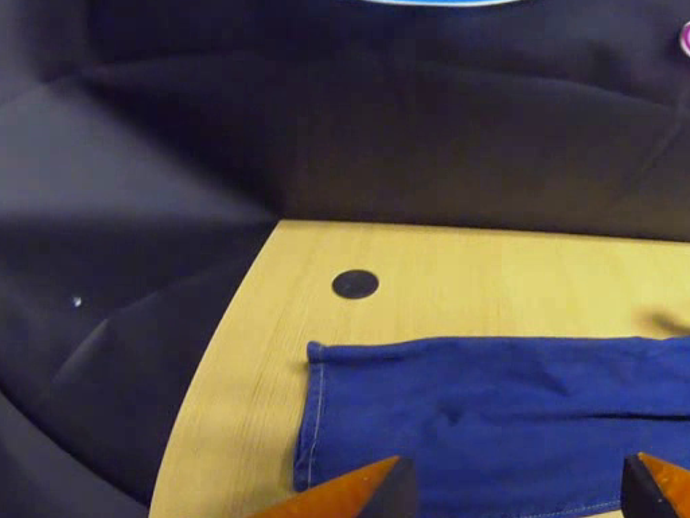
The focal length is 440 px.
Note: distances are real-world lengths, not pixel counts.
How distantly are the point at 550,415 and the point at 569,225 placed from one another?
1.040ft

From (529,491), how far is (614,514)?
2.80 inches

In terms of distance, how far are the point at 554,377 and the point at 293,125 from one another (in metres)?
0.40

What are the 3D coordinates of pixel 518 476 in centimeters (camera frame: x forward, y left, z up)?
(27.3, -11.8, -19.3)

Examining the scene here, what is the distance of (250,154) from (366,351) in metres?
0.30

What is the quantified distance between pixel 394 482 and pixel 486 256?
1.464 ft

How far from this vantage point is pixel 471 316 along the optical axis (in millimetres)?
443

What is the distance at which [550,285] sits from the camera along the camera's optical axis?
1.536 feet

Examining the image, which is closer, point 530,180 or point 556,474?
point 556,474

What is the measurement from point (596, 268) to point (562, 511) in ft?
1.21

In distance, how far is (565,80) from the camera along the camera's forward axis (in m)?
0.34

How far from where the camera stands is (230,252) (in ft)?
2.02

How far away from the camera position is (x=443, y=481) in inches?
11.21

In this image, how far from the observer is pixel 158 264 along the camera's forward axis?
57.0cm

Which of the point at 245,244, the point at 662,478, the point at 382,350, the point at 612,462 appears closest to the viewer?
the point at 662,478

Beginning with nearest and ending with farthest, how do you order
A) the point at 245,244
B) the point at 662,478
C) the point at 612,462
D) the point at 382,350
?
the point at 662,478 < the point at 612,462 < the point at 382,350 < the point at 245,244

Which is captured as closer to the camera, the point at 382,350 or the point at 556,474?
the point at 556,474

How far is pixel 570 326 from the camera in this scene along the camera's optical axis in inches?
16.05

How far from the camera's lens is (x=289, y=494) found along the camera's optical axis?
297 millimetres

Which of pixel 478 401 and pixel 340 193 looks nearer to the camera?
pixel 478 401

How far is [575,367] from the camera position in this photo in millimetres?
350

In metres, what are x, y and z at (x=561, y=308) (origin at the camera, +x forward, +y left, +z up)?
(0.433, -0.239, -0.064)

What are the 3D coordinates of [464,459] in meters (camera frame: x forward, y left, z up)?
(0.297, -0.081, -0.179)
